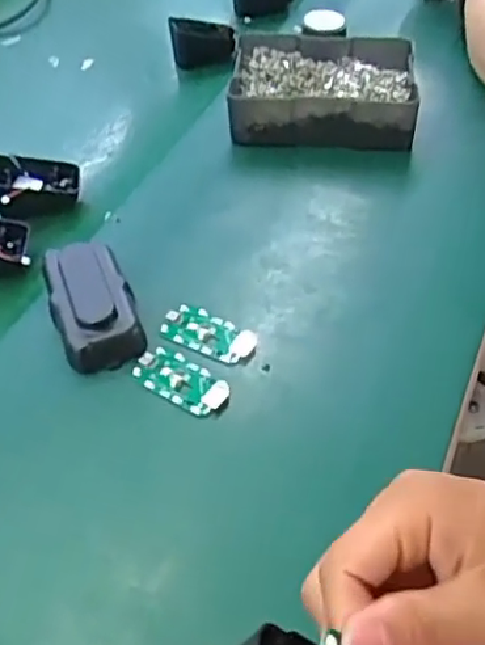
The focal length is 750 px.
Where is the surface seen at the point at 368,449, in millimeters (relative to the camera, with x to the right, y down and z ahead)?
(75, 75, 434)

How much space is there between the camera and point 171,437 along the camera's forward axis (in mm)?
442

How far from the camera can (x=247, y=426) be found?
0.446m

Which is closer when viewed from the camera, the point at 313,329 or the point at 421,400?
the point at 421,400

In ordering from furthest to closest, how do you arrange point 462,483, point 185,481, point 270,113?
point 270,113 → point 185,481 → point 462,483

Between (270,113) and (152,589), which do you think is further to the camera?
(270,113)

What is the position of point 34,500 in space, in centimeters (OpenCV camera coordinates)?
(-11.3, 9.8, 41.8)

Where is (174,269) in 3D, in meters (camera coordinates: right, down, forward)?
(-0.047, -0.037, 0.539)

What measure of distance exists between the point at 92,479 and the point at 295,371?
5.50 inches

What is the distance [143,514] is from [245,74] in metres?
0.427

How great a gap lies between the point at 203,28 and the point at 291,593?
1.924 feet

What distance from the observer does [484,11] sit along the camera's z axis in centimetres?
64.7

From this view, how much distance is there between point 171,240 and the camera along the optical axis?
57.1cm

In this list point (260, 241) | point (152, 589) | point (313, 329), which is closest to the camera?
point (152, 589)

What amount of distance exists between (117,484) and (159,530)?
0.038m

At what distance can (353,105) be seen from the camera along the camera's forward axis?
61.2 cm

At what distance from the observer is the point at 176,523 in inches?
15.83

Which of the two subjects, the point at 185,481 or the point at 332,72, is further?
the point at 332,72

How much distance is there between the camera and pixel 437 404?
449mm

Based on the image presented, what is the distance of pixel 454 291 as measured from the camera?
51.0 cm

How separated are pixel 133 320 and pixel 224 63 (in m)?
0.382

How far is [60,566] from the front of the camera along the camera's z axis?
0.387 metres
